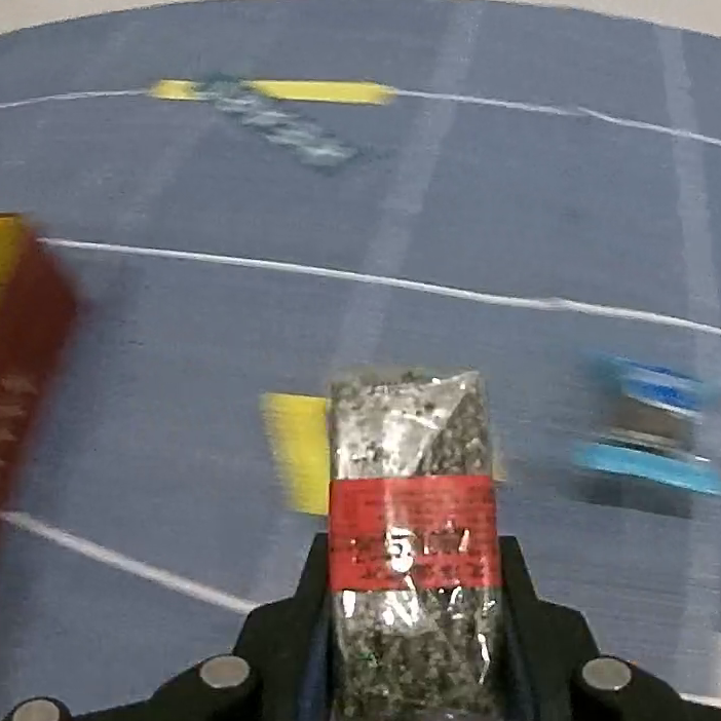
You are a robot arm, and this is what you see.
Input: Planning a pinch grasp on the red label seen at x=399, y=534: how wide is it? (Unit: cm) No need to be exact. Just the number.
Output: 2
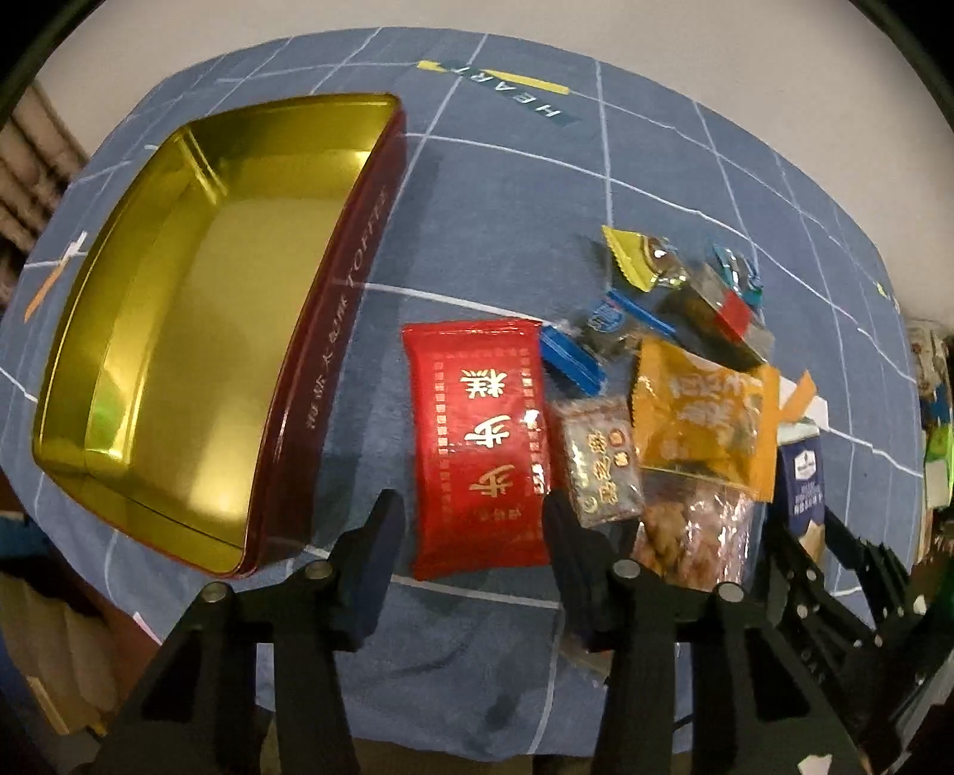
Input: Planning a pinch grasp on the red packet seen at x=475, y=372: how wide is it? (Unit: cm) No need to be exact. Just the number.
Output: 5
